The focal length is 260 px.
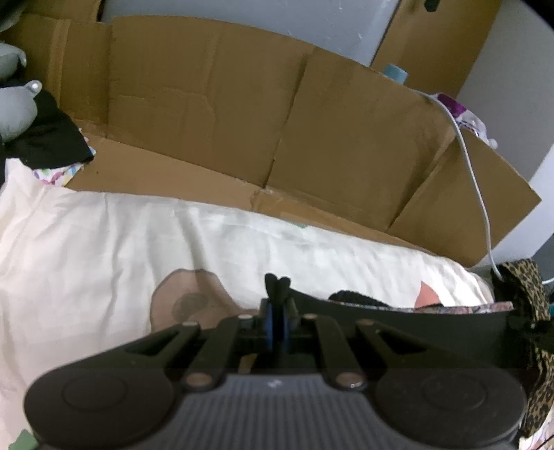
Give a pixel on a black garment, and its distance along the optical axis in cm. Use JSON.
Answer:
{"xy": [398, 315], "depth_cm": 16.0}

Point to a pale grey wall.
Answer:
(311, 17)

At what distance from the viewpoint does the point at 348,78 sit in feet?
0.830

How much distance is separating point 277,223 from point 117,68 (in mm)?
336

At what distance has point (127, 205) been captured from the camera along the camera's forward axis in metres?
0.252

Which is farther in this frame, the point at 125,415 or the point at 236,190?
the point at 236,190

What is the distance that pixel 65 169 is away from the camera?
251 mm

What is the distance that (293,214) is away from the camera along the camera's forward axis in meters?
0.354

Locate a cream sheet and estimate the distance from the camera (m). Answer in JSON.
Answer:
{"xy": [86, 249], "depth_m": 0.196}

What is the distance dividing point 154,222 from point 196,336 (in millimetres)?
198

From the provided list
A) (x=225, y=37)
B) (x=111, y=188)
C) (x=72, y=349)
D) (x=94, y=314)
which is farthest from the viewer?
(x=111, y=188)

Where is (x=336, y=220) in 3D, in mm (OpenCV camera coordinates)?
(92, -31, 377)

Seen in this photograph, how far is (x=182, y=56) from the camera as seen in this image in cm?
24.8

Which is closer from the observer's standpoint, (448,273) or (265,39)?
(265,39)

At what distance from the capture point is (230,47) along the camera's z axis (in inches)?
9.51

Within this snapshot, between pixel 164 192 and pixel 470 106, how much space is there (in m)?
0.651

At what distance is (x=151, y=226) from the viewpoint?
0.795 ft

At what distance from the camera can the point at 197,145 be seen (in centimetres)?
34.1

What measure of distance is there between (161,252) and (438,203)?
0.391 m

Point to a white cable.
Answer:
(472, 172)

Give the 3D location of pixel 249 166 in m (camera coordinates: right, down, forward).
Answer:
(-0.040, -0.109, 0.356)
